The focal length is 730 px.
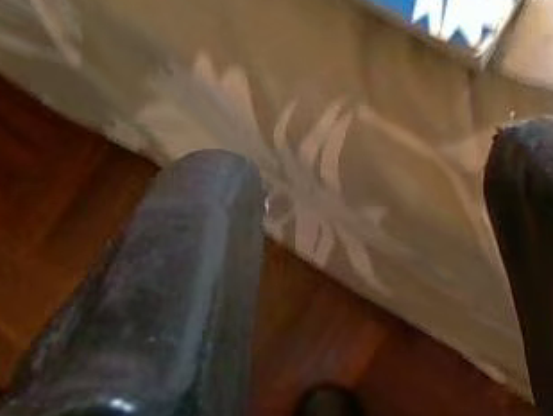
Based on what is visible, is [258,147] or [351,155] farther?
[258,147]

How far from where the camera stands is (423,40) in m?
0.257

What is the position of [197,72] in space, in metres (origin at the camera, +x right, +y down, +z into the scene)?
(-0.033, -0.057, 0.314)

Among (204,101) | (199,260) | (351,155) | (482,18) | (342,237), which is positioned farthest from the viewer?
(342,237)

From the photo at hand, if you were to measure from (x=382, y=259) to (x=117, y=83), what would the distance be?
6.37 inches

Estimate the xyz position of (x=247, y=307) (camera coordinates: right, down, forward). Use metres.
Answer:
(-0.003, 0.012, 0.085)

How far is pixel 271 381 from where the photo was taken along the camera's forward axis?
691mm

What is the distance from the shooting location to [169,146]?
40.2cm

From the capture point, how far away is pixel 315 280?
0.692 meters

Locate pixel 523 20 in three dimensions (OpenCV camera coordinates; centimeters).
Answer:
(8.6, -6.6, 24.5)

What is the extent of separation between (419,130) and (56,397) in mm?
226

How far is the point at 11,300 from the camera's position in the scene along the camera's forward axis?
741 mm

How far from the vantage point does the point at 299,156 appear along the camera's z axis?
312mm

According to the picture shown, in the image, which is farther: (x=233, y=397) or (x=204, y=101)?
(x=204, y=101)

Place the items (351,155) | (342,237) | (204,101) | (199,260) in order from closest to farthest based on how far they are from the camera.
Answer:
(199,260)
(351,155)
(204,101)
(342,237)

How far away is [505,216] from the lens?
0.308ft

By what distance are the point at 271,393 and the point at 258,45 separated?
1.530ft

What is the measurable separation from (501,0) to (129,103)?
205 millimetres

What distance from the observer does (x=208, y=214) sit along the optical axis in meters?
0.075

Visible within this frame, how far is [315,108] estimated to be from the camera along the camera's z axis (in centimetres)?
29.1

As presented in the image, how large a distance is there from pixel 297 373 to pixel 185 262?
637mm

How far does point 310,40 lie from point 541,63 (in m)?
0.088

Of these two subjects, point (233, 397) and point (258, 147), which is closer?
point (233, 397)
